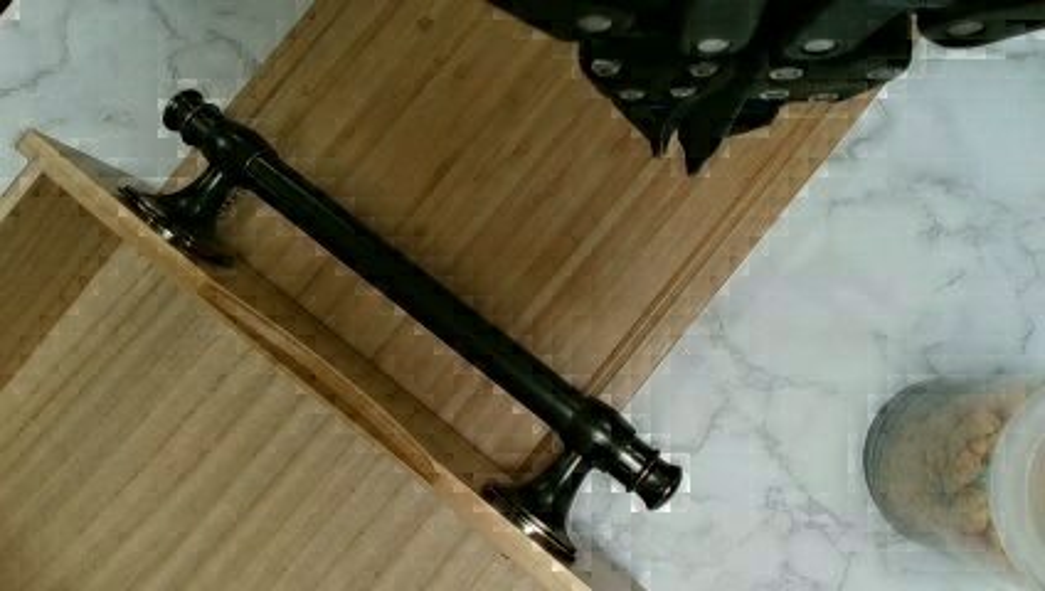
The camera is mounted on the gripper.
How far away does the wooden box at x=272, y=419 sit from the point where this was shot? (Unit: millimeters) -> ~425 mm.
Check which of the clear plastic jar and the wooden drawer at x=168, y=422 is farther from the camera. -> The wooden drawer.
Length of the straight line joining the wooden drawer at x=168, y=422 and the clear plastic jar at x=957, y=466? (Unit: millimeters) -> ~401 mm.
